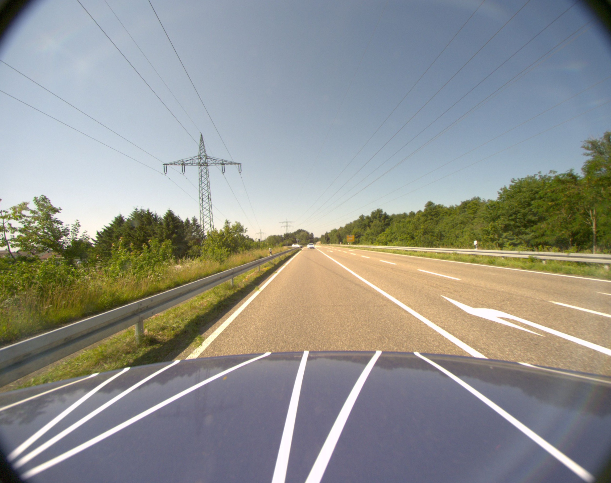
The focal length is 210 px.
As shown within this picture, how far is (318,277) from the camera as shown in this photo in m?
10.5

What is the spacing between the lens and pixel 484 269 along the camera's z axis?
11092 mm

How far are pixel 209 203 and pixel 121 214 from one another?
38.3 metres

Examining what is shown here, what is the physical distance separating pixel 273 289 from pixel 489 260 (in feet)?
47.4

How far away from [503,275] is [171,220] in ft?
189

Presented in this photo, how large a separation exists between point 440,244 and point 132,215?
76.9 metres

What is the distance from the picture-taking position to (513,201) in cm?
1982

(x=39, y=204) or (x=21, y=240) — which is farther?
(x=39, y=204)

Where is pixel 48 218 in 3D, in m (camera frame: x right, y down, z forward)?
(-14.07, -1.40, 11.69)

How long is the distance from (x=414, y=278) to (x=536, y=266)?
5670mm

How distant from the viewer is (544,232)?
15014mm

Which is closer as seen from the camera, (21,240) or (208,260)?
(21,240)

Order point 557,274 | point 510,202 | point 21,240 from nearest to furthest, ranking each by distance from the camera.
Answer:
point 557,274, point 21,240, point 510,202

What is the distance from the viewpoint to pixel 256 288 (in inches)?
318

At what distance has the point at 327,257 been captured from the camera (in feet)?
78.6

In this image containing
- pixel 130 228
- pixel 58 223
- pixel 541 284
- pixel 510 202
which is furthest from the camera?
pixel 130 228

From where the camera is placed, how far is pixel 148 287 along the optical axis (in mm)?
7934

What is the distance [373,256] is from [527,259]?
45.7 feet

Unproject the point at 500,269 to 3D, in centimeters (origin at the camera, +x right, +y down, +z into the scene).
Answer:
(982, 131, 1088)

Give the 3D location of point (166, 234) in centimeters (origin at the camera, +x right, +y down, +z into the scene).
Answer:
(-3171, -219, 4838)

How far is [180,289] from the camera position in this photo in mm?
9509

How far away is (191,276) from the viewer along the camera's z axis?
11.1 m
